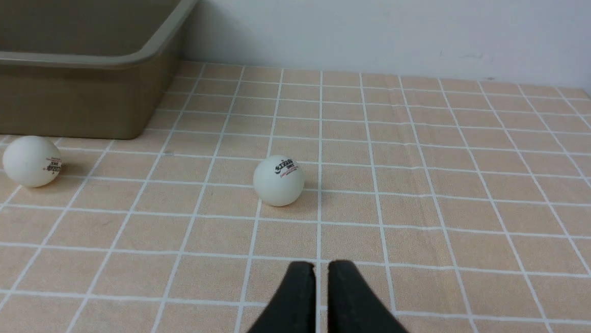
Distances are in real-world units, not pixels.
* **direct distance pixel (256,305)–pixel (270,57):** 367 mm
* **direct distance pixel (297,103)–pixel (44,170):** 253 mm
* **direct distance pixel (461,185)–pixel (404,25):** 232 mm
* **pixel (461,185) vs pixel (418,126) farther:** Pixel (418,126)
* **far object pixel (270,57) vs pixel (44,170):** Pixel (270,57)
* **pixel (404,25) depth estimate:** 542 mm
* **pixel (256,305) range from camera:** 290 mm
